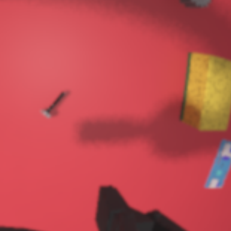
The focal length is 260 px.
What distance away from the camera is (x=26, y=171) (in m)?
0.260

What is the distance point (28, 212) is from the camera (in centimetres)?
27.3

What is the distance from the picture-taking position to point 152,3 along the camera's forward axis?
0.934ft

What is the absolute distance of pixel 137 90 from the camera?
30.1 cm

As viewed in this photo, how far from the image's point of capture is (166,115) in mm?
331

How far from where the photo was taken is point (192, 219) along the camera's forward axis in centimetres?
42.9

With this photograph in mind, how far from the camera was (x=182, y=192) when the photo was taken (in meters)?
0.390
